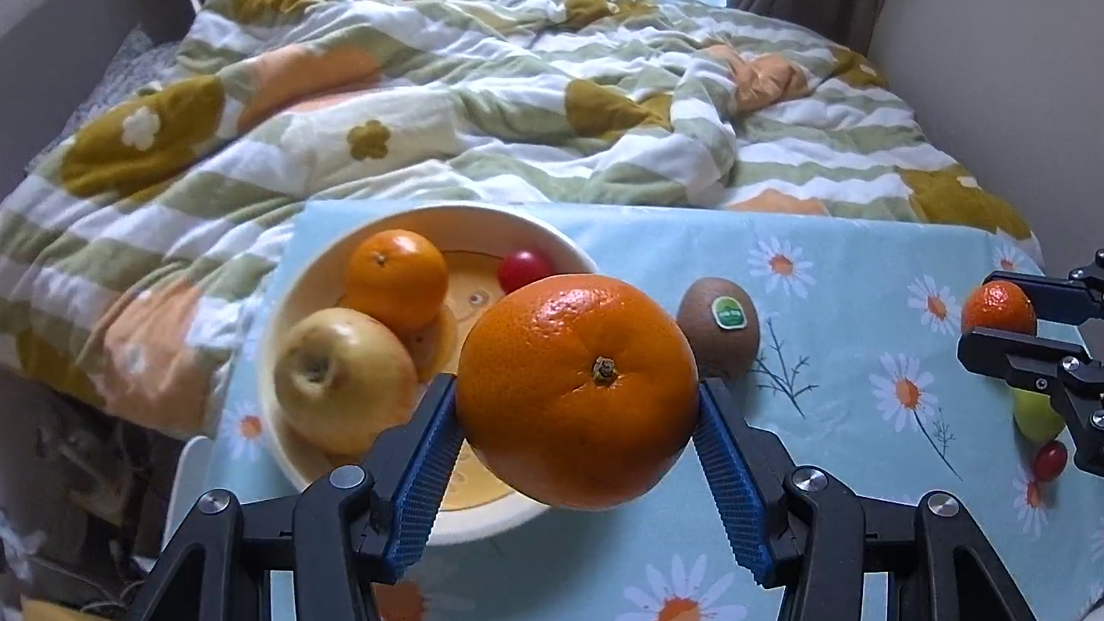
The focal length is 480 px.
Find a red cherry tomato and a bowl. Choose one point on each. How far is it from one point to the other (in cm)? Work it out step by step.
Red cherry tomato: pixel (520, 268), depth ≈ 26.9 cm
Bowl: pixel (473, 237), depth ≈ 29.8 cm
Difference across the image ≈ 3.9 cm
Depth difference = 29.8 - 26.9 = 2.9 cm
Straight-line distance = sqrt(difference across the image^2 + depth difference^2) = sqrt(3.9^2 + 2.9^2) = 4.9 cm
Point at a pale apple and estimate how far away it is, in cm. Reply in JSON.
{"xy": [342, 374], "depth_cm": 18.4}
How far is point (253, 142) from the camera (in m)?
0.587
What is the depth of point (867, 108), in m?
0.828
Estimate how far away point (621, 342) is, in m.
0.100
